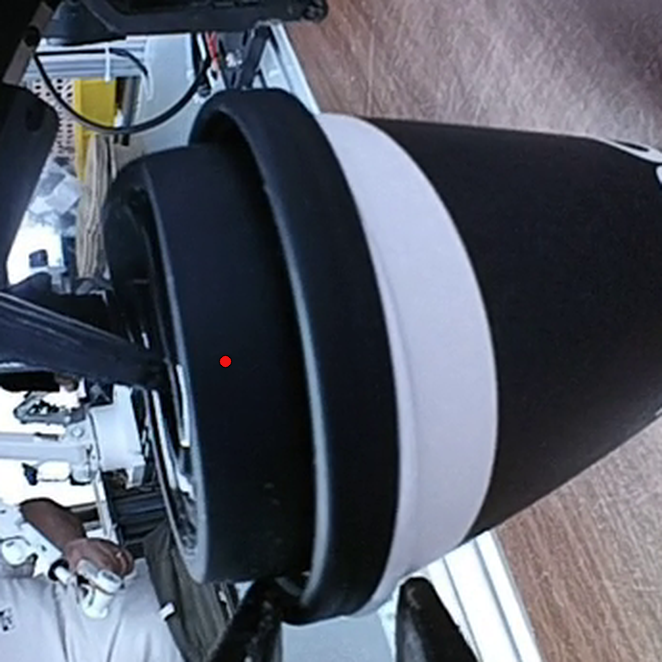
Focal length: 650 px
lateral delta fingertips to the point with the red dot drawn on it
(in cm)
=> 1.3 centimeters left
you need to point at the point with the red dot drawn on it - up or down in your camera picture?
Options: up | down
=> up
